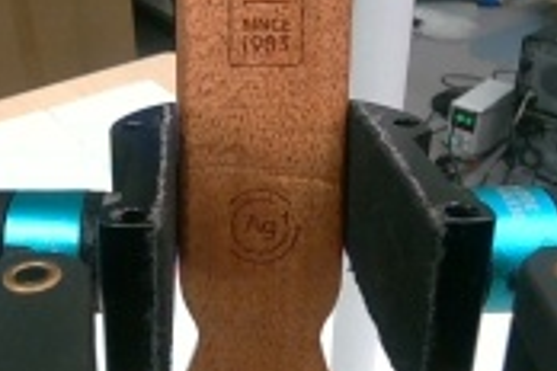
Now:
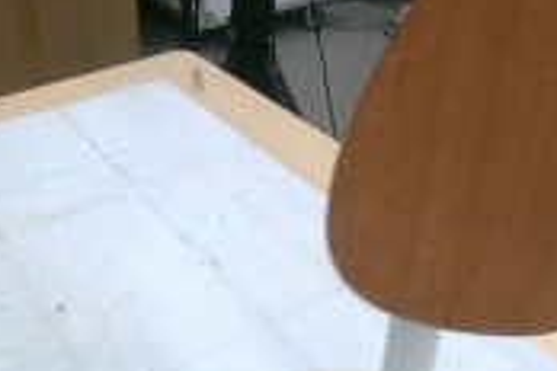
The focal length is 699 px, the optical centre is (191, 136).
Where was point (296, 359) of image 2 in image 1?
hidden
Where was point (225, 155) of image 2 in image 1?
hidden
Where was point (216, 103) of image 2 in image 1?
hidden
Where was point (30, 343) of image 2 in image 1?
hidden
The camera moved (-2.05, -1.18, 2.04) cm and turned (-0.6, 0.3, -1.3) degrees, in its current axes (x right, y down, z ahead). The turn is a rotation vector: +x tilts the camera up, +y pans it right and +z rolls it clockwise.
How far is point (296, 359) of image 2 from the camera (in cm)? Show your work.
Match in image 1: hidden, so can't triangulate
Depth ≈ 44.4 cm
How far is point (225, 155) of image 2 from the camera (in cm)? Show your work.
Match in image 1: hidden, so can't triangulate
Depth ≈ 66.9 cm
